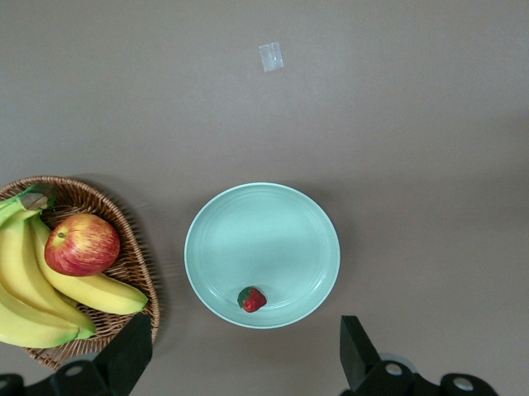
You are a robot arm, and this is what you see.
If this image were projected onto a see-through screen, is the wicker basket at (78, 197) on the right or left for viewers behind the screen?
right
Would a person facing the camera see the strawberry at (250, 299) to the left of the apple?
yes
If someone who confuses left with right were asked to point at the object on the left here, which would they point at, the apple or the strawberry at (250, 299)?
the strawberry
